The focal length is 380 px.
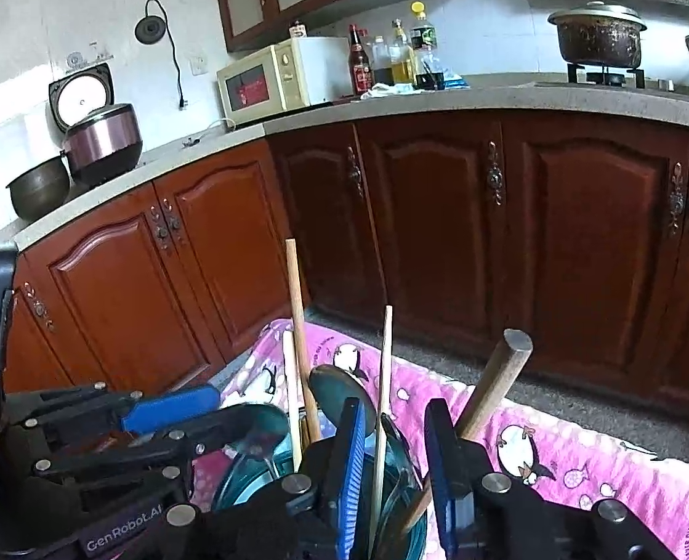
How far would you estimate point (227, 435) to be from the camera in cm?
16.4

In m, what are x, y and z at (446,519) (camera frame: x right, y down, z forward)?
(0.021, 0.050, 0.067)

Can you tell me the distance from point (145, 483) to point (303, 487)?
68 millimetres

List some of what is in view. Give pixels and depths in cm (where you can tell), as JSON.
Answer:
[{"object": "thin wooden stick", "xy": [382, 411]}, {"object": "thicker wooden handle", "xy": [499, 377], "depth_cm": 8.9}]

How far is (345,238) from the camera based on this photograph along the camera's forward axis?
1198mm

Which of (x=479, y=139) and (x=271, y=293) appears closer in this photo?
(x=479, y=139)

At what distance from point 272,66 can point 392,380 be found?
52.92 inches

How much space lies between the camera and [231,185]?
1.164 metres

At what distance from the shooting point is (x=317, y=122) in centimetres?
103.5

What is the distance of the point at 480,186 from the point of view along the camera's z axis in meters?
0.810

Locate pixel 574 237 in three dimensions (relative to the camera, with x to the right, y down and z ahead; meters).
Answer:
(0.487, -0.102, 0.705)

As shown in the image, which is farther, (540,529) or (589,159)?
(589,159)

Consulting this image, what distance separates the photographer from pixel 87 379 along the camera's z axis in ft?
2.935

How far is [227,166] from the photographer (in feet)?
3.741

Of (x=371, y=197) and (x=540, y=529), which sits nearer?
(x=540, y=529)

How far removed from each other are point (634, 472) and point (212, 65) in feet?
6.384

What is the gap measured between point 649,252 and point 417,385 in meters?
0.633

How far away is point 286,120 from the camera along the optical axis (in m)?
1.117
